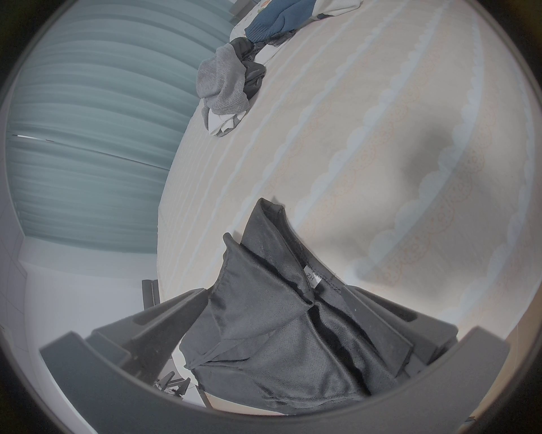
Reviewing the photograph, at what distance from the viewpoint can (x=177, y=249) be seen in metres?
0.465

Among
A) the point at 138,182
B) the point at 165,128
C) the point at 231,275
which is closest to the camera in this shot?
the point at 231,275

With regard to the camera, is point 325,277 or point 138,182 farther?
point 138,182

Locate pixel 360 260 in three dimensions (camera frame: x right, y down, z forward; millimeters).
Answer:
(71, 34, 103)

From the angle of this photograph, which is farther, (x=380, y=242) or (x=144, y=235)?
(x=144, y=235)

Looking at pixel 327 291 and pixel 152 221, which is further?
pixel 152 221

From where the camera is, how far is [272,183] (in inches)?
7.13

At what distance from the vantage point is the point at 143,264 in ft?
5.946

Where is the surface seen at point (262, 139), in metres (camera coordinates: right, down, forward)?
(-0.013, -0.120, 0.209)

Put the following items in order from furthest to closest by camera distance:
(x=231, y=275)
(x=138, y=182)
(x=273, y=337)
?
(x=138, y=182)
(x=231, y=275)
(x=273, y=337)

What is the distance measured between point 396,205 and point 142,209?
7.146 ft

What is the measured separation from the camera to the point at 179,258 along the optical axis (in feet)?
1.432

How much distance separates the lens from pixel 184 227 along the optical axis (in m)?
0.426

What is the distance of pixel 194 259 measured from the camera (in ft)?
1.098

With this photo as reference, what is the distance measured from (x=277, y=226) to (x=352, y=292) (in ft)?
0.311

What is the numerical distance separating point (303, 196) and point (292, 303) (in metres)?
0.102

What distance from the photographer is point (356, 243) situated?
107 millimetres

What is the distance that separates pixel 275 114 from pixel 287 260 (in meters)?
0.209

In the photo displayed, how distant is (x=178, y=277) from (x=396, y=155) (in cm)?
60.5

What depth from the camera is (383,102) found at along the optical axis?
0.311ft

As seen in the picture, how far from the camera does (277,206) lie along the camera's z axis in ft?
0.529

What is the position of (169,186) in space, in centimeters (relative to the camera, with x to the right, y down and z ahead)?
(-71.2, -22.1, 88.9)

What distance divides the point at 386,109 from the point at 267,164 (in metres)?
0.152
